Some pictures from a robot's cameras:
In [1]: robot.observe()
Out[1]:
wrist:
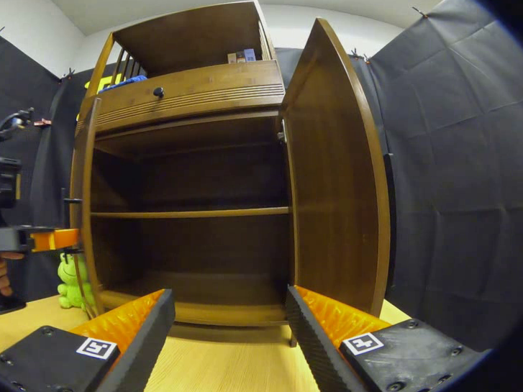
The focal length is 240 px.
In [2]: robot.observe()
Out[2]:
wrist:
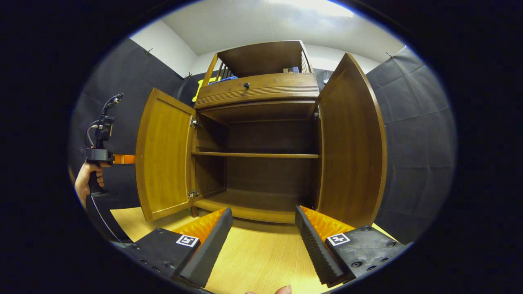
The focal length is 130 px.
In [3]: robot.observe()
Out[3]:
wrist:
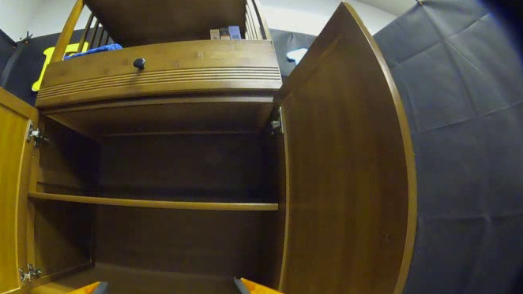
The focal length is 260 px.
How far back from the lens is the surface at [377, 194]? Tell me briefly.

Around 204 millimetres.

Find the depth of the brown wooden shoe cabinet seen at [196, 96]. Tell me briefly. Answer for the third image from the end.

Around 467 millimetres.

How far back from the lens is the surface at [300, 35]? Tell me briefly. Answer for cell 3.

I'd estimate 1373 millimetres.

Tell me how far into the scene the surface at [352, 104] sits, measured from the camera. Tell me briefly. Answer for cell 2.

It's 196 millimetres away.

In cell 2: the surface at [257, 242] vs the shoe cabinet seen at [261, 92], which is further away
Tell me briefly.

Probably the shoe cabinet seen at [261, 92].

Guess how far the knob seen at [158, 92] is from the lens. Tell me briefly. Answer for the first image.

451 millimetres, roughly.

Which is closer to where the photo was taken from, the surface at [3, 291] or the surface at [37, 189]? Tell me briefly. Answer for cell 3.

Should be the surface at [3, 291].

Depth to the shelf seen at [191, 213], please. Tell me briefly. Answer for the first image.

Approximately 460 millimetres.

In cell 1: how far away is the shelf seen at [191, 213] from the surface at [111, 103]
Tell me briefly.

408 millimetres or so.

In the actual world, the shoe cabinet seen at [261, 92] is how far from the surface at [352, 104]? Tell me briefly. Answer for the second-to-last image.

Roughly 373 millimetres.

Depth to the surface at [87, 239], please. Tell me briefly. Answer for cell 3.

612 millimetres or so.

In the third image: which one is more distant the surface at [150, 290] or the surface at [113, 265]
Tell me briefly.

My answer is the surface at [113, 265].

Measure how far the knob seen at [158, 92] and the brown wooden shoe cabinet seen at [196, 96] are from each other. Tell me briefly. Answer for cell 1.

Best guess: 95 millimetres.

